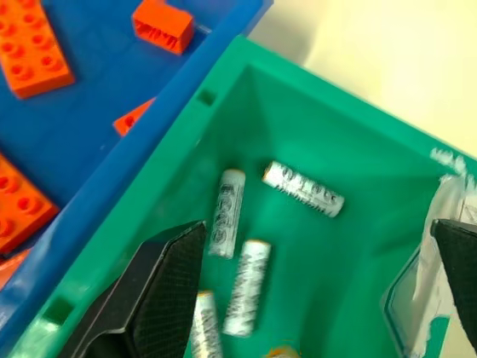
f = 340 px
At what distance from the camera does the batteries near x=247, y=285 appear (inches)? approximately 7.1 inches
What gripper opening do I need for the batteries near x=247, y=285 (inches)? approximately 0.6 inches
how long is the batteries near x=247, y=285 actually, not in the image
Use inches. approximately 2.0 inches
